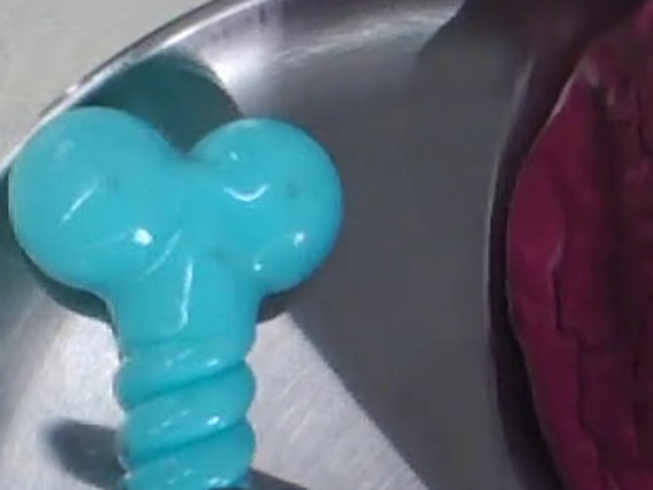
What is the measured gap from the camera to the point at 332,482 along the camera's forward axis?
19.8cm

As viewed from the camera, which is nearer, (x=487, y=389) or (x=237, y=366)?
(x=237, y=366)

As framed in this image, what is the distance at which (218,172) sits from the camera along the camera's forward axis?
0.175 meters

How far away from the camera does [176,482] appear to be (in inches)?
6.34

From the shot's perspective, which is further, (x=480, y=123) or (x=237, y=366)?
(x=480, y=123)

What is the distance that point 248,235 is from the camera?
17.3 centimetres

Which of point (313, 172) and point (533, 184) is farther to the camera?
point (533, 184)

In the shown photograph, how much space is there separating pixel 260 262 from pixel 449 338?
5.1 cm

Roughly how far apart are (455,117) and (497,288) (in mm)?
35

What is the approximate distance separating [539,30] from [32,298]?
0.112 metres

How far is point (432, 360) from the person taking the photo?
207 millimetres

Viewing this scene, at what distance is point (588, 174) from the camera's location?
205 mm

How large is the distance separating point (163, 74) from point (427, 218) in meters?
0.059

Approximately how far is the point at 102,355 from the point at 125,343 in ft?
0.064

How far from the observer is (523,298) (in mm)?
207

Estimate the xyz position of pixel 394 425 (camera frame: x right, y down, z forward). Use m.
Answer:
(0.013, 0.035, 0.203)

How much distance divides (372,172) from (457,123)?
2.0 cm

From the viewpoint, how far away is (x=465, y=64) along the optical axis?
0.690 ft

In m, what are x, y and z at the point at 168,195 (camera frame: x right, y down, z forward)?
(-0.026, -0.008, 0.170)

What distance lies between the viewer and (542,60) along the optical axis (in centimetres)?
21.5

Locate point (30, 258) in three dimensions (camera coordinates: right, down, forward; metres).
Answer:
(-0.050, 0.002, 0.173)
